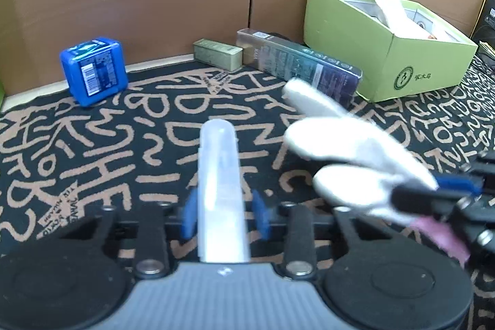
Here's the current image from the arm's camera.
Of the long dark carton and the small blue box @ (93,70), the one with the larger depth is the long dark carton.
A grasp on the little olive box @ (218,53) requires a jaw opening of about 3.0 centimetres.
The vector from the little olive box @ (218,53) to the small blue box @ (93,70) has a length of 14.1 centimetres.
